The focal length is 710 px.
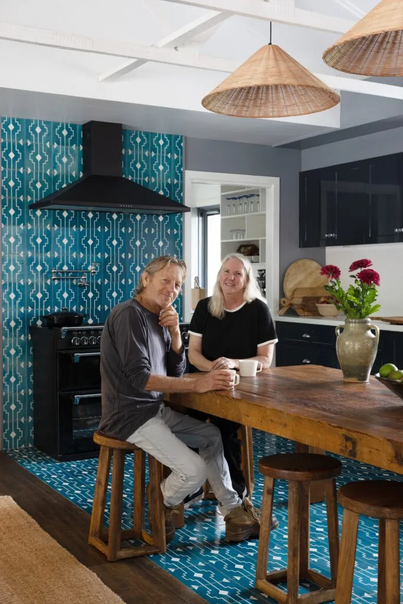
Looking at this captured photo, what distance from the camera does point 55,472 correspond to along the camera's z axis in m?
4.84

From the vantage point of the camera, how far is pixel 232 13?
10.5 ft

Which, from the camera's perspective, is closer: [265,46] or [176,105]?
[265,46]

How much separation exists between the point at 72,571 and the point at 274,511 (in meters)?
1.29

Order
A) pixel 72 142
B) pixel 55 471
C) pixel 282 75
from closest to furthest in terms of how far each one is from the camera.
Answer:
pixel 282 75 < pixel 55 471 < pixel 72 142

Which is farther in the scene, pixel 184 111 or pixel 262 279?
pixel 262 279

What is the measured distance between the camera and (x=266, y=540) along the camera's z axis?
287 centimetres

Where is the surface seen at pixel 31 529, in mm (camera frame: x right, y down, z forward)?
(-871, 1169, 3664)

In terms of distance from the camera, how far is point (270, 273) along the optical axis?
269 inches

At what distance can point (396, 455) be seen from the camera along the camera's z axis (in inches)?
83.2

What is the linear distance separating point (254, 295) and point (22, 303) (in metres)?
2.36

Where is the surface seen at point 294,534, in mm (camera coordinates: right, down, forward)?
(352, 878, 2695)

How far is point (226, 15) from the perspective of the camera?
3.34 m

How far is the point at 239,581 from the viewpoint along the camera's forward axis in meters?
3.06

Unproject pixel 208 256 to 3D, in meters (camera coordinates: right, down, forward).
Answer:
(0.09, -0.57, 9.10)

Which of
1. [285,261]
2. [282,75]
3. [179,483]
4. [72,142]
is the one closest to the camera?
[282,75]

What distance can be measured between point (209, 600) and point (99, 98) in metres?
3.39

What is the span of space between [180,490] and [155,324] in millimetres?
773

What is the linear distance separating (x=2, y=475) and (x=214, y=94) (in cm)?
313

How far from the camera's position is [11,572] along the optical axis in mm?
3135

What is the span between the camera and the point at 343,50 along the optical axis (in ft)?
7.61

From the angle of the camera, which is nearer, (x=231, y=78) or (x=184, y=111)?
(x=231, y=78)

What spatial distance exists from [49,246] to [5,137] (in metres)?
0.89
